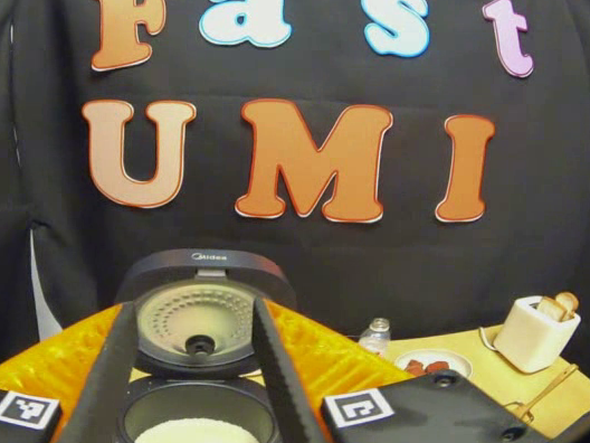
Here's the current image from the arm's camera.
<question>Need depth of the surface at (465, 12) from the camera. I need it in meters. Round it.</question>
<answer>~0.74 meters.</answer>
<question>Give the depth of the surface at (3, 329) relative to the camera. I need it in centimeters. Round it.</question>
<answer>~73 centimeters.</answer>
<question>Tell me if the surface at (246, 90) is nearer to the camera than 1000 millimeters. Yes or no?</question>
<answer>Yes.</answer>
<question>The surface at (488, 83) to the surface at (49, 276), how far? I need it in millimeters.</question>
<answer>~1416 millimeters.</answer>
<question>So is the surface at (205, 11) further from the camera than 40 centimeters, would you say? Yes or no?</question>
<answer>Yes.</answer>
